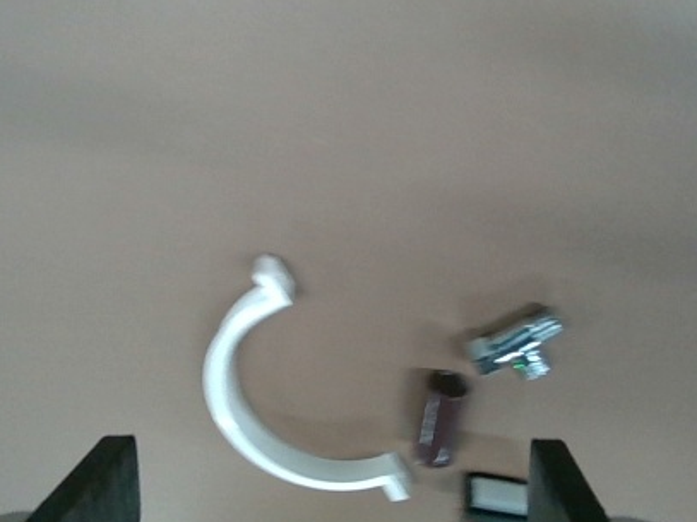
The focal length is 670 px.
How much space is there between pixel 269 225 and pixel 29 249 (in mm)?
167

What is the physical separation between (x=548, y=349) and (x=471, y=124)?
16.2cm

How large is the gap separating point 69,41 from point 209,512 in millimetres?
361

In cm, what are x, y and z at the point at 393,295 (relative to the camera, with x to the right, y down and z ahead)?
(3.0, 2.2, 43.7)

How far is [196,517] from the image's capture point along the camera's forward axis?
0.54 metres

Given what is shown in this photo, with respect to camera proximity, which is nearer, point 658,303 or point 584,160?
point 584,160

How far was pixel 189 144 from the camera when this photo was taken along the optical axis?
41.0 cm

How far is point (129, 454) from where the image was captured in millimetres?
152

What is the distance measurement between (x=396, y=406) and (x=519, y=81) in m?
0.24

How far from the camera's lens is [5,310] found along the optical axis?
1.566 feet

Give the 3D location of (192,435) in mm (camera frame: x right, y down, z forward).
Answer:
(-115, 129, 505)

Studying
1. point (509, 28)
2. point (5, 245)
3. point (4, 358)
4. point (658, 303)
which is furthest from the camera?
point (4, 358)

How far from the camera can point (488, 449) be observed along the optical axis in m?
0.48

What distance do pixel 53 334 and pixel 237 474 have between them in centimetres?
17.0

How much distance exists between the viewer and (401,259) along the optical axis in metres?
0.42

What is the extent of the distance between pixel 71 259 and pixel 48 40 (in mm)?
144

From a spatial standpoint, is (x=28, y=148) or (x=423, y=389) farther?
(x=423, y=389)

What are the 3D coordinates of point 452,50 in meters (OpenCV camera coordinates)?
(0.059, -0.120, 0.368)

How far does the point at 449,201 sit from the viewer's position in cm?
40.6

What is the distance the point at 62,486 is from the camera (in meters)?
0.13

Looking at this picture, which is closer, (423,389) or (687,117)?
(687,117)

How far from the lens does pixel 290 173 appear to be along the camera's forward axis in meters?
0.41

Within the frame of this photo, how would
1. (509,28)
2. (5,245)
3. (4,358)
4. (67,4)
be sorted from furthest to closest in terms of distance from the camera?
(4,358) → (5,245) → (67,4) → (509,28)
